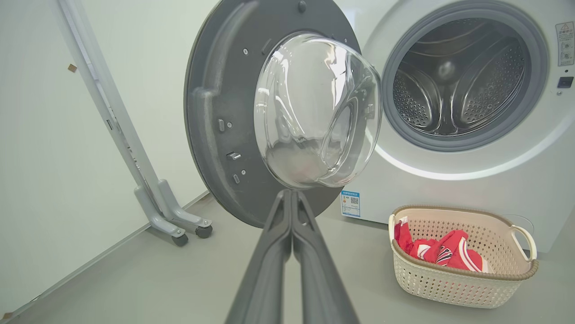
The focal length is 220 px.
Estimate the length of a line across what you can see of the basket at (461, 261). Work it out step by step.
Physical size ≈ 24.8 cm
Opposite edges: (457, 304), (466, 209)
Size in the image = √((466 - 457)² + (304 - 209)²) = 95 px
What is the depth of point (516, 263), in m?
0.44
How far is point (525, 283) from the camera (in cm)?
51.3
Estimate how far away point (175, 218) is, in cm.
86.7
